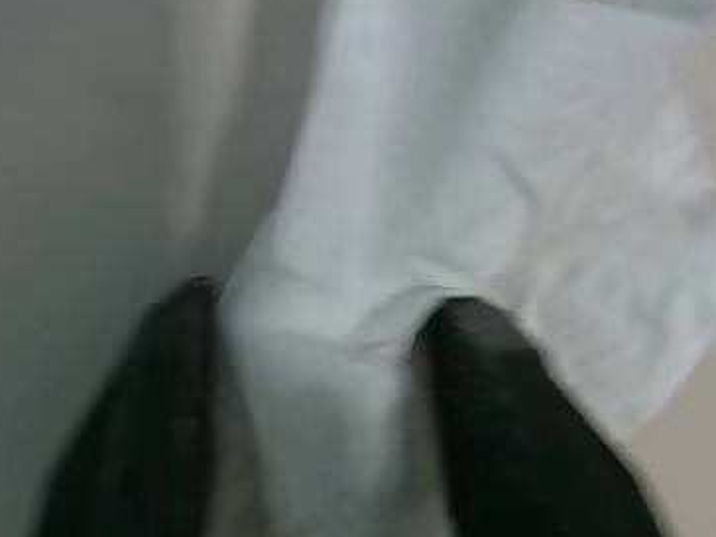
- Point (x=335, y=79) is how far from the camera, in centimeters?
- 9.4 centimeters
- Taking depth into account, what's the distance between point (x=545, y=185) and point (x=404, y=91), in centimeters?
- 2.1 centimeters
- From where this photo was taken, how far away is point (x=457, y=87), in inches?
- 3.6 inches
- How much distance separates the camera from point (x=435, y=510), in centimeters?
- 9.8 centimeters
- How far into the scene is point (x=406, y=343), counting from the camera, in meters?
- 0.093 meters
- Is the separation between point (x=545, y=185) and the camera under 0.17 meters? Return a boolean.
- True
